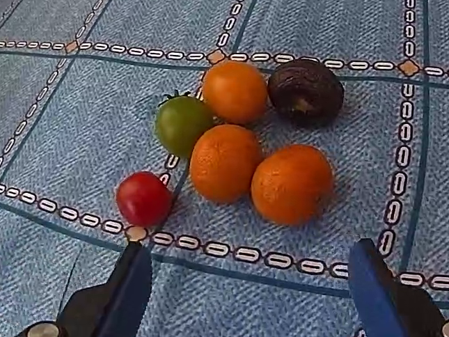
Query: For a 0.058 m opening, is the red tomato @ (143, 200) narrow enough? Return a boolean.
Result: true
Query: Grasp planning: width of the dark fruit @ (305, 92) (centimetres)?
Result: 3.9 cm
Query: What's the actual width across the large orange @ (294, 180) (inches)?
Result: 1.5 in
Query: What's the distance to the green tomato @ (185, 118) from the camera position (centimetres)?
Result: 22.6 cm
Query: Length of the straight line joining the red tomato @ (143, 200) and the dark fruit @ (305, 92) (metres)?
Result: 0.100 m
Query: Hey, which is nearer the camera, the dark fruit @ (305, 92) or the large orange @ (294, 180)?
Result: the large orange
